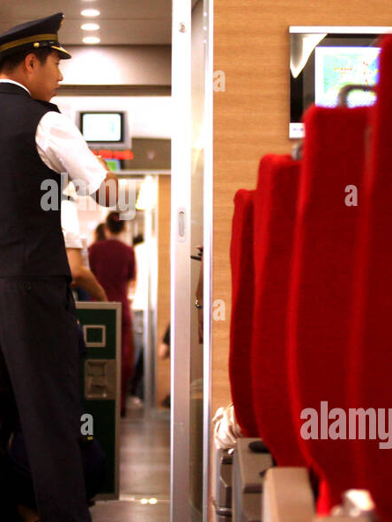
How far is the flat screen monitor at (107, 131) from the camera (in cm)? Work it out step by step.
Opposite edges: (79, 128), (127, 128)
Physical span ~ 35.6 cm
Span in pixels = 127 - 79 = 48 px
Focal length ~ 970 px
Depth = focal length * physical span / span in pixels = 970 * 35.6 / 48 = 719.4 cm
